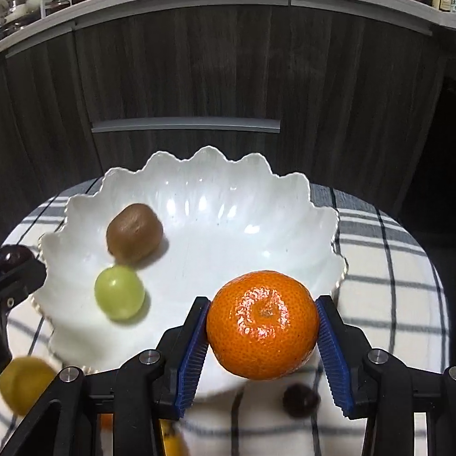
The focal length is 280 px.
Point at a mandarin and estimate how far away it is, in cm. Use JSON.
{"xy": [262, 318], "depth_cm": 9.7}
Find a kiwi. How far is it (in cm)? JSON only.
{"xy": [135, 233], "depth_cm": 25.8}
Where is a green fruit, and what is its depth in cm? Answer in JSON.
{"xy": [119, 289], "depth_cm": 21.6}
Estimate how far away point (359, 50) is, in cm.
54.7
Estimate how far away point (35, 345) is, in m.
0.201
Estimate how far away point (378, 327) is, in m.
0.245
